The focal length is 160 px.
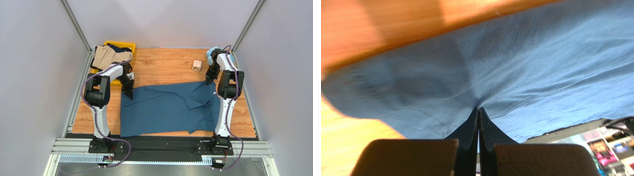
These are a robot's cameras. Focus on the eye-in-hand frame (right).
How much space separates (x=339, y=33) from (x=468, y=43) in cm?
5.9

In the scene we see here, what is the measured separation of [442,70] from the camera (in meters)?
0.099

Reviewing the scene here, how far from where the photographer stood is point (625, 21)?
0.106 meters

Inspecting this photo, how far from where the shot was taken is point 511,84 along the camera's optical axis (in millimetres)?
132

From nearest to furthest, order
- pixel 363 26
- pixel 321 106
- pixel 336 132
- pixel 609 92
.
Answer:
1. pixel 363 26
2. pixel 321 106
3. pixel 336 132
4. pixel 609 92

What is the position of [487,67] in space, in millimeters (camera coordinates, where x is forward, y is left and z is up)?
(107, -6, 15)

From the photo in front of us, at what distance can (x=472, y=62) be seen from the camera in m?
0.100

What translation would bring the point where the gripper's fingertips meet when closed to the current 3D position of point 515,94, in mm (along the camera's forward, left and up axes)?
(0, -34, 15)

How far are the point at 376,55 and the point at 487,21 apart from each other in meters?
0.061

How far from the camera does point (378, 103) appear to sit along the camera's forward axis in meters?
0.108

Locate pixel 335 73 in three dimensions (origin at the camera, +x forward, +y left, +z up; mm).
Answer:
(84, 77, 9)

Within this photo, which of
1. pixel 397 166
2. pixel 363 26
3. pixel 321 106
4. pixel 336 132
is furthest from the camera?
pixel 336 132

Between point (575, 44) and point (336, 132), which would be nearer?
point (575, 44)

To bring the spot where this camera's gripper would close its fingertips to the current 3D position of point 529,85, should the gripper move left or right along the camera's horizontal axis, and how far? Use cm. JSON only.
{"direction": "right", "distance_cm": 4.6}

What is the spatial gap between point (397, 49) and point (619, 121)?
607 millimetres

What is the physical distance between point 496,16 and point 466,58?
2.9 cm

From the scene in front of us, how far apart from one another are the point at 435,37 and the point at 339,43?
4.3 cm

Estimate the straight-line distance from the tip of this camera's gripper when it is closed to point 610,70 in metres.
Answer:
0.145

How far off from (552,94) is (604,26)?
0.082 meters

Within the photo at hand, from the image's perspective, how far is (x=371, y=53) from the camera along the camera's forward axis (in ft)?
0.265

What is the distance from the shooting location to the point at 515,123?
0.224 meters

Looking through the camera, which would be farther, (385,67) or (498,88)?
(498,88)

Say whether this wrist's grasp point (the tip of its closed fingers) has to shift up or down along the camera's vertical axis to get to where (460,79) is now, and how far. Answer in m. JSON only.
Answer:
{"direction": "up", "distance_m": 0.026}

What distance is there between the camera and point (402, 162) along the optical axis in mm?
30

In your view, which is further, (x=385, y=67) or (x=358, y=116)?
(x=358, y=116)

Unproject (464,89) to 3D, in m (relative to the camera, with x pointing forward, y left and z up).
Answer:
(0.121, 0.012, 0.000)

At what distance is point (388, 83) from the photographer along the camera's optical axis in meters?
0.099
